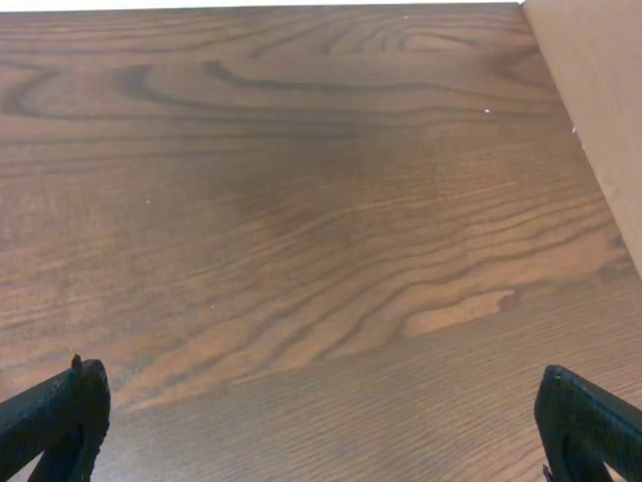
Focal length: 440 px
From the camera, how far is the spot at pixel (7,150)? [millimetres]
The spot at pixel (7,150) lies at roughly 340 millimetres from the camera.
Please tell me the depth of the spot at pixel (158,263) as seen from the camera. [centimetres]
The range from the camera to the spot at pixel (158,263) is 34.3 centimetres.
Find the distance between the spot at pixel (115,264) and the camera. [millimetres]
Seen from the camera, the spot at pixel (115,264) lies at a depth of 335 millimetres.
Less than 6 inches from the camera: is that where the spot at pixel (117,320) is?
no
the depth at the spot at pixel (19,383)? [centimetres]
The estimated depth of the spot at pixel (19,383) from the camera is 29.7 centimetres.
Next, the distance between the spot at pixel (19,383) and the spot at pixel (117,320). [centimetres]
A straight line from the spot at pixel (19,383) to the spot at pixel (117,320) would be 7.3 centimetres long.
